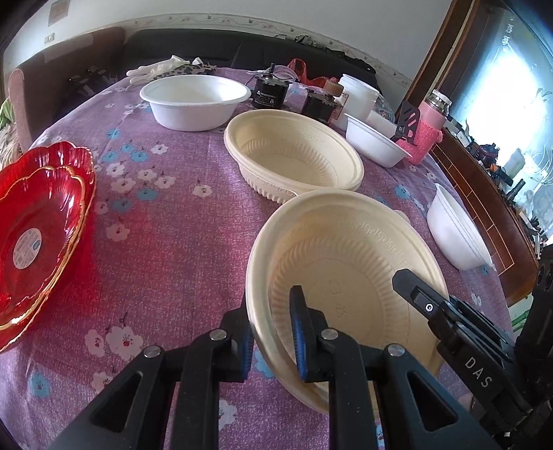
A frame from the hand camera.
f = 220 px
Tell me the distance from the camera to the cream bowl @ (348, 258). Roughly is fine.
About 16 cm from the camera.

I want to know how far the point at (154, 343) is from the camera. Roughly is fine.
Roughly 11 cm.

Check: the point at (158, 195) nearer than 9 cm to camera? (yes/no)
No.

